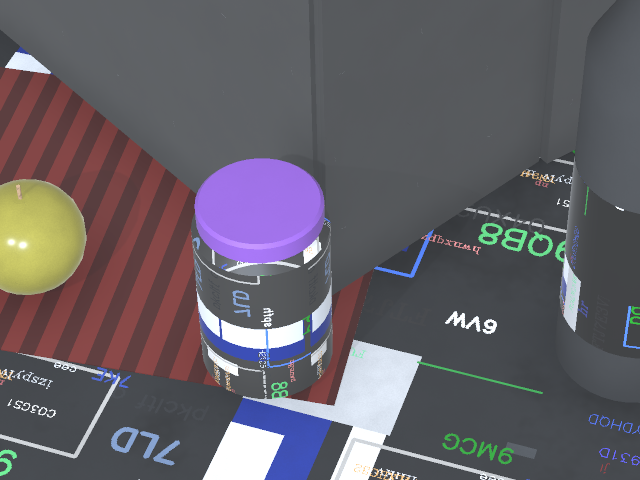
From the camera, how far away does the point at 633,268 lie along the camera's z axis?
3.456 ft

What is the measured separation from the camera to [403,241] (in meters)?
1.219

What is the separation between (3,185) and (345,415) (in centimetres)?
25.6

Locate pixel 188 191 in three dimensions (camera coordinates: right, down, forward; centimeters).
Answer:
(-8.7, -3.2, 126.4)

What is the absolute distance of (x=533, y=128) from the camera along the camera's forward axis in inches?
49.23

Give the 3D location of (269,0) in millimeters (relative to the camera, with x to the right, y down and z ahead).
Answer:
(-28, -133, 1064)

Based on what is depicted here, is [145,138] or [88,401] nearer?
[88,401]

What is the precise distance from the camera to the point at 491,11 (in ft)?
3.749

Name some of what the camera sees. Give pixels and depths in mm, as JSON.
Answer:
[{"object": "jar", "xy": [263, 278], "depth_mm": 1057}]

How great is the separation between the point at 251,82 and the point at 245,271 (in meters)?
0.130

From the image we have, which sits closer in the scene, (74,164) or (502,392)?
(502,392)

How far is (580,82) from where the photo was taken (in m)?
1.238

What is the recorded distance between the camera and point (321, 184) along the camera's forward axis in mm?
1129

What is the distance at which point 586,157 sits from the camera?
1.030 meters

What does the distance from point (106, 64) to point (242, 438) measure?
0.294 meters

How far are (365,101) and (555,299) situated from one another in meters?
0.188

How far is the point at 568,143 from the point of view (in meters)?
1.272
